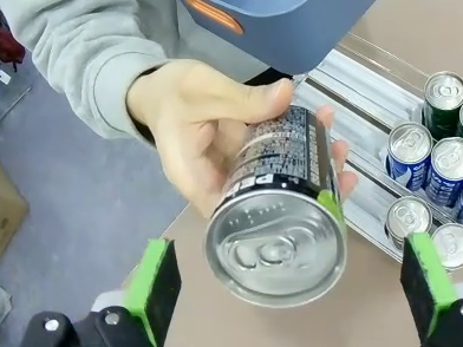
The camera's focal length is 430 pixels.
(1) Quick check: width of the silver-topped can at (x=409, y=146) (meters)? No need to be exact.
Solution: 0.05
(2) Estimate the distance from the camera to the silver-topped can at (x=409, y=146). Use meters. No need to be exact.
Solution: 0.47
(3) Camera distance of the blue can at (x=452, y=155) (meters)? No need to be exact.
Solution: 0.45
